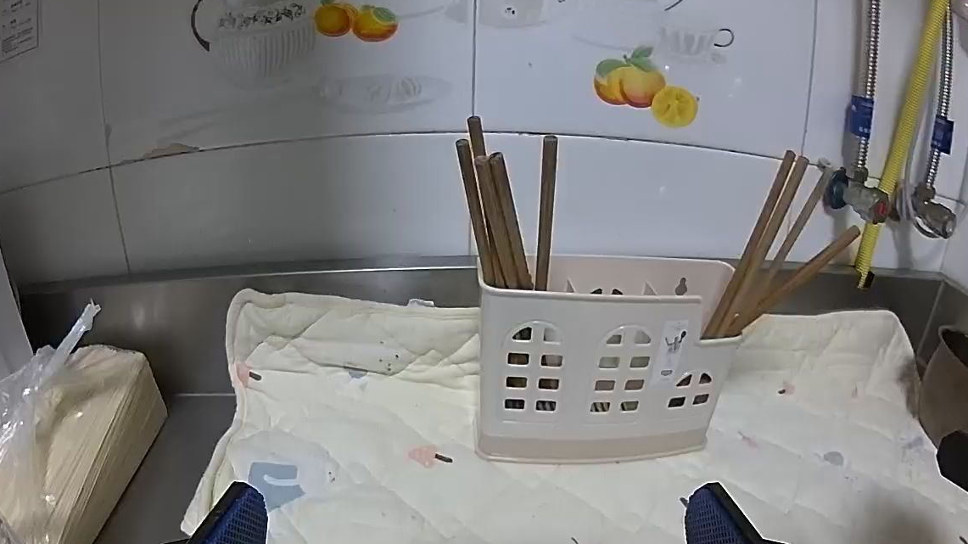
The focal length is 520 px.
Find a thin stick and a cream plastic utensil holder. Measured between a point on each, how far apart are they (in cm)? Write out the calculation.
Thin stick: at (463, 146), depth ~ 25.4 cm
Cream plastic utensil holder: at (595, 368), depth ~ 34.9 cm
Offset in the image plane ~ 14.7 cm
Depth offset = 34.9 - 25.4 = 9.5 cm
Total distance = sqrt(offset in the image plane**2 + depth offset**2) = sqrt(14.7**2 + 9.5**2) = 17.5 cm
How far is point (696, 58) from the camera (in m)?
0.379
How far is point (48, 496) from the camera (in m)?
0.260
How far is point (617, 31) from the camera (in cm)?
36.6
